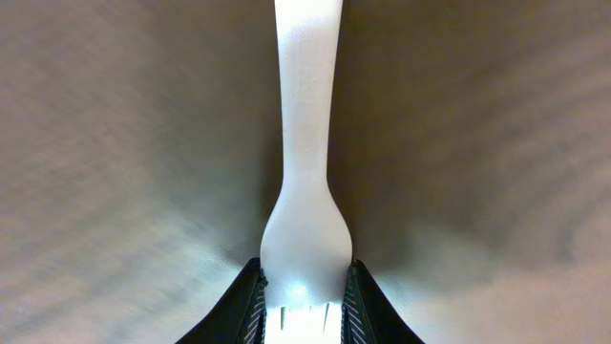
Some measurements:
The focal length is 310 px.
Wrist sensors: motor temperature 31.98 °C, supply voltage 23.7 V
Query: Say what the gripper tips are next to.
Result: The head of the white utensil
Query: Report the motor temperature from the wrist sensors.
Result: 31.98 °C
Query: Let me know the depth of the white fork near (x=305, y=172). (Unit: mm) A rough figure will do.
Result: roughly 88 mm
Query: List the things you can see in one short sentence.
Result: A white utensil, a brown surface and the black tips of a gripper are in view.
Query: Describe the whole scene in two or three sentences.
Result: A close-up view looks down at a white utensil with a narrow handle that widens into a head. Two black gripper tips reach in from the bottom edge, near the head. The brown surface behind is blurry, with streaks of lighter and darker tone.
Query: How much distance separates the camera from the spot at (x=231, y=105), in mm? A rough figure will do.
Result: roughly 90 mm
